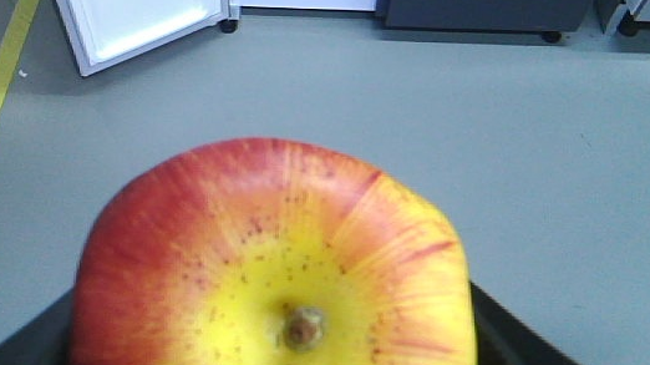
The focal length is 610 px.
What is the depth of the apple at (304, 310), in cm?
9.5
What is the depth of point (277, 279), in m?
0.097
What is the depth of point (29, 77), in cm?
142.7
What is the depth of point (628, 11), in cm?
150.8
